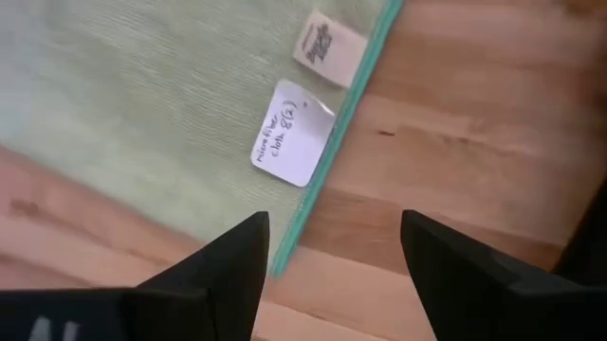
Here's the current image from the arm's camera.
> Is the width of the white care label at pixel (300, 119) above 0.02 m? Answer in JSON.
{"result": true}
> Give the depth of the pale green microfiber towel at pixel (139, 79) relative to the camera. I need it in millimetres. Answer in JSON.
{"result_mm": 182}
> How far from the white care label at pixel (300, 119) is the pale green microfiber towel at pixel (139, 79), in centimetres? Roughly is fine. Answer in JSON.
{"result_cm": 10}
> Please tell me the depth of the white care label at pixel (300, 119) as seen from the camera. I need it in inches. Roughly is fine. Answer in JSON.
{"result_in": 7}
